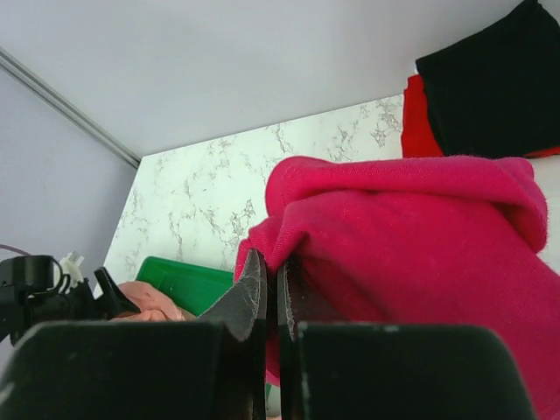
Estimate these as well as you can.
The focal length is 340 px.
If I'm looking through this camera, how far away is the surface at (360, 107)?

It's 0.787 meters away.

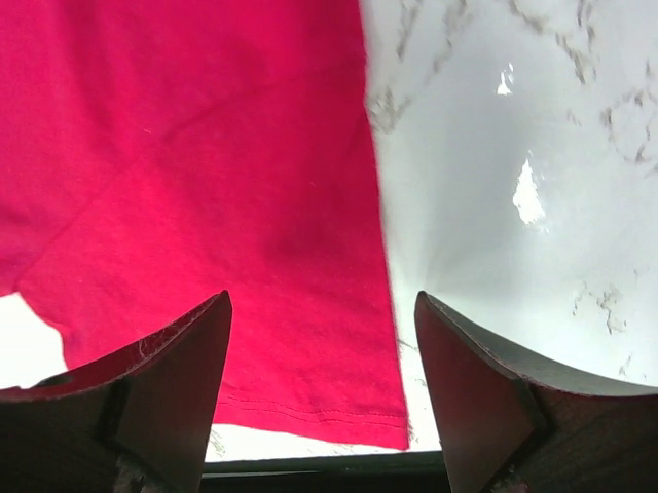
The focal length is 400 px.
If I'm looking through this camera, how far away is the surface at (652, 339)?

It's 0.144 meters away.

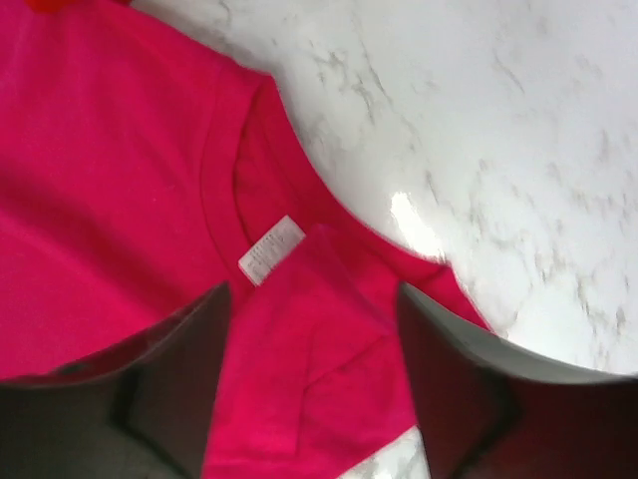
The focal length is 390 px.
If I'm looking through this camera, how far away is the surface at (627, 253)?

It's 0.228 meters away.

